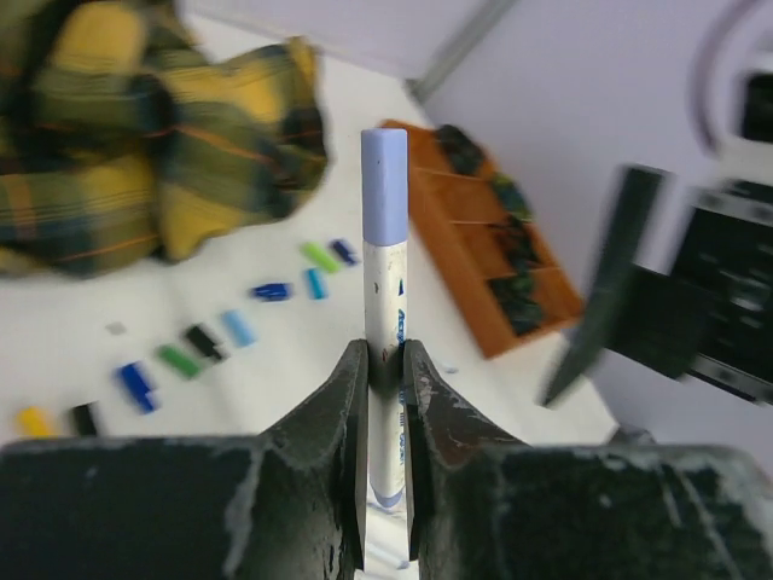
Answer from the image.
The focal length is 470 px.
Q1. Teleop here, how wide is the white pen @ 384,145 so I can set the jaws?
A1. 0.5 inches.

